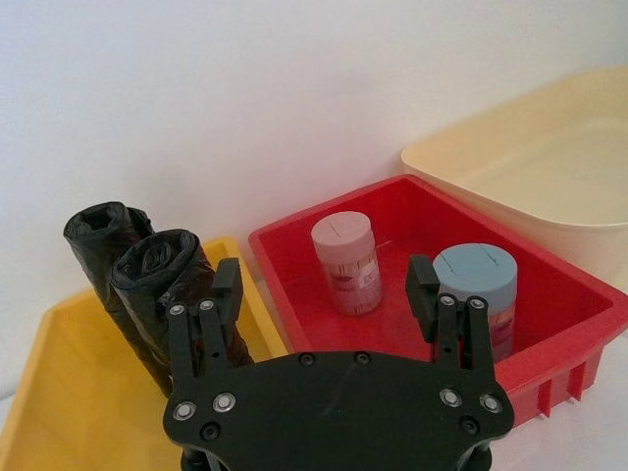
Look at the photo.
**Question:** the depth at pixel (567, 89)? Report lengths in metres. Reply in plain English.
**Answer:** Its depth is about 0.538 meters.

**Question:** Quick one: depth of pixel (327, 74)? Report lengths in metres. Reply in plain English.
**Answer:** Roughly 0.388 meters from the viewpoint.

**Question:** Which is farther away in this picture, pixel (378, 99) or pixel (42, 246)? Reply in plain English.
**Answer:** The farther one is pixel (378, 99).

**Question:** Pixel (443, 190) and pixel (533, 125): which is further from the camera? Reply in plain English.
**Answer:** My answer is pixel (533, 125).

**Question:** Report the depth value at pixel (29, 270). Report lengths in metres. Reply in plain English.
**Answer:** About 0.322 meters from the camera.

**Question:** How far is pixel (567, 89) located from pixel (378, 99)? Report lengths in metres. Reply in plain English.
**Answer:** I'd say 0.313 meters.

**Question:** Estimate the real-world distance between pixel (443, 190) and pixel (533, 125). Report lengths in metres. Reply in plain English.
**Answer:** It comes to 0.269 meters.

